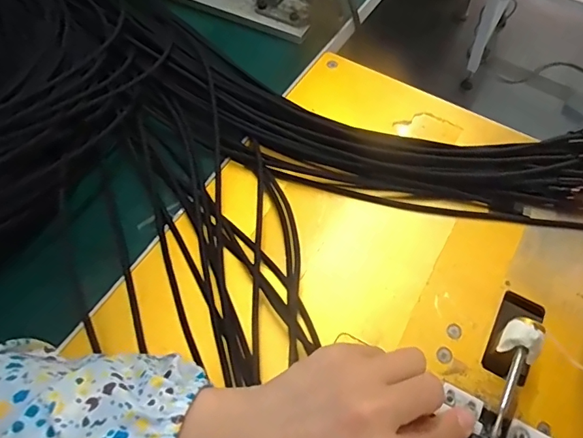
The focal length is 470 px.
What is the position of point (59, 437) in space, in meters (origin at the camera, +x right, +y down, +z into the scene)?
(-0.098, 0.095, 0.235)

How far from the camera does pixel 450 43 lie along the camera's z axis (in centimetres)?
156.3

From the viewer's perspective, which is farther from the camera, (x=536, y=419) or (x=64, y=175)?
(x=64, y=175)

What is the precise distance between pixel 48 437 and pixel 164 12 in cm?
38.5

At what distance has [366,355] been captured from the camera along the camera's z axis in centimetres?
23.8

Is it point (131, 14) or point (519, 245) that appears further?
point (131, 14)

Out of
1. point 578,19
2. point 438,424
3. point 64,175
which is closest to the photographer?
point 438,424

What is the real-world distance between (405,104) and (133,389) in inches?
11.96

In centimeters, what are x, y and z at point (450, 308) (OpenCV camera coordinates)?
(11.2, 6.3, 31.7)

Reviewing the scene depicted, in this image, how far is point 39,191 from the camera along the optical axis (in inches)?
13.69

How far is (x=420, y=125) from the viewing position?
0.400 metres

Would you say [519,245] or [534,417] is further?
[519,245]

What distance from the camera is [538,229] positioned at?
0.344 meters

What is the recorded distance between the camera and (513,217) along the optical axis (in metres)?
0.347

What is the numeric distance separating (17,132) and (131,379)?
0.616ft

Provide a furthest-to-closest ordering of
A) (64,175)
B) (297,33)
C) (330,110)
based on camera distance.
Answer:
1. (297,33)
2. (330,110)
3. (64,175)

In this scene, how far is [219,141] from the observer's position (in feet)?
1.221

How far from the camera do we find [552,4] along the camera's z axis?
136.6 centimetres

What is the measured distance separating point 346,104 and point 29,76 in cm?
24.2

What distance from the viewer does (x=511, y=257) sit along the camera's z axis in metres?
0.333

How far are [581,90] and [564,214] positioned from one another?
142.9cm

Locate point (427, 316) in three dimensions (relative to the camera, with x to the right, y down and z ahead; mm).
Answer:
(95, 67, 315)

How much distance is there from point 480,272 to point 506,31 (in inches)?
58.79
